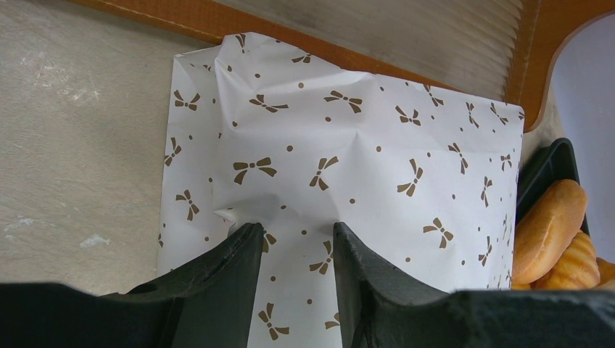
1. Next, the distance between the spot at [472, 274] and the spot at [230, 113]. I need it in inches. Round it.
6
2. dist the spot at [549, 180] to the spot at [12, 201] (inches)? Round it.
22
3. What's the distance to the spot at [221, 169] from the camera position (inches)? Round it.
6
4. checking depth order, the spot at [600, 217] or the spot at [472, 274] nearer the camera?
spot at [472, 274]
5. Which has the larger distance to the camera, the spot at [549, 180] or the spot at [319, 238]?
spot at [549, 180]
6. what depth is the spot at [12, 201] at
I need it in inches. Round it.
6
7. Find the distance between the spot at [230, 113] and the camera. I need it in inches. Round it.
6
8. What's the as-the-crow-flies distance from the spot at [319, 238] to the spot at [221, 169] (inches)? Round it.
2
